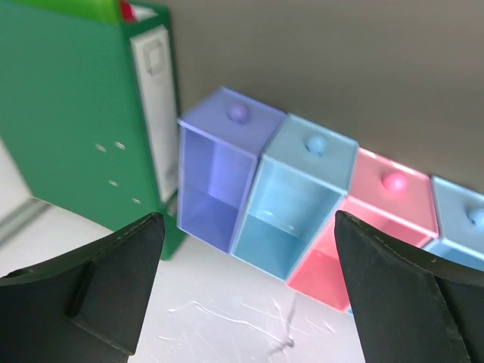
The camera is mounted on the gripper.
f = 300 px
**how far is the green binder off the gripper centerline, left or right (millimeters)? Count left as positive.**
+155

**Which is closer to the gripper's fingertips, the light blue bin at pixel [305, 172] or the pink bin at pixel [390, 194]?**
light blue bin

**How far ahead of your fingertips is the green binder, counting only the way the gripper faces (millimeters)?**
158

